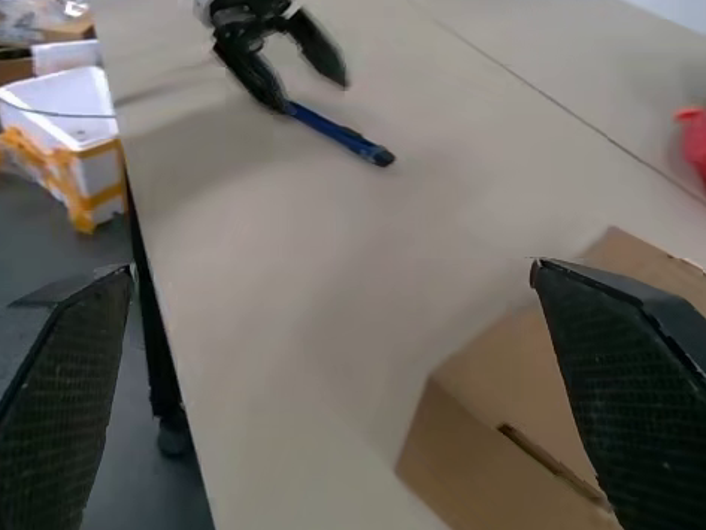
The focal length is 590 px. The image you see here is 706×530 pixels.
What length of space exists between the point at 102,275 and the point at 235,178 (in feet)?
1.00

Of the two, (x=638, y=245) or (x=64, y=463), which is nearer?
(x=64, y=463)

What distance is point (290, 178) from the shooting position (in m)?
0.39

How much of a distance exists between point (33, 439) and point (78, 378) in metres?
0.01

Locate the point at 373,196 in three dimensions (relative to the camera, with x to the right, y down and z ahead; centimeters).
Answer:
(1.3, -4.6, 39.0)

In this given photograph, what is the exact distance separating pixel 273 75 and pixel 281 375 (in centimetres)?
25.4

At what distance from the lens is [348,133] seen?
432mm

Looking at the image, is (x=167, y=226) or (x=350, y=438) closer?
(x=350, y=438)

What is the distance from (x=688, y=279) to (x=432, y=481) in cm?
13.7

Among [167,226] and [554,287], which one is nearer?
[554,287]

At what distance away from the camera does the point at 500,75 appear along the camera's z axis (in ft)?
1.92

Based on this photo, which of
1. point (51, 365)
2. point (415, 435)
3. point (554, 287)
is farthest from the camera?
point (415, 435)

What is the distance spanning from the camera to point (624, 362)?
0.257 ft

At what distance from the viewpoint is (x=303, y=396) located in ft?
0.85

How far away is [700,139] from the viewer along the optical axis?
48.2 centimetres

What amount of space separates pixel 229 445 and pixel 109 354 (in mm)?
158

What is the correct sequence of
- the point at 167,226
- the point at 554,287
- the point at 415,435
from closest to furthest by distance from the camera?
the point at 554,287, the point at 415,435, the point at 167,226

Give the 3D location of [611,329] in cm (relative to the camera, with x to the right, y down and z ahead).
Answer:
(3.4, 0.9, 8.1)

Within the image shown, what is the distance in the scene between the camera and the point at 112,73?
491mm

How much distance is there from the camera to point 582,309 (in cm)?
9.0

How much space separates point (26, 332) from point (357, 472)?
18.7 centimetres

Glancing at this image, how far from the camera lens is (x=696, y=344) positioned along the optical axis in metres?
0.07

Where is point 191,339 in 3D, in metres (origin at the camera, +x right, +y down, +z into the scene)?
(-0.078, 0.036, 0.278)
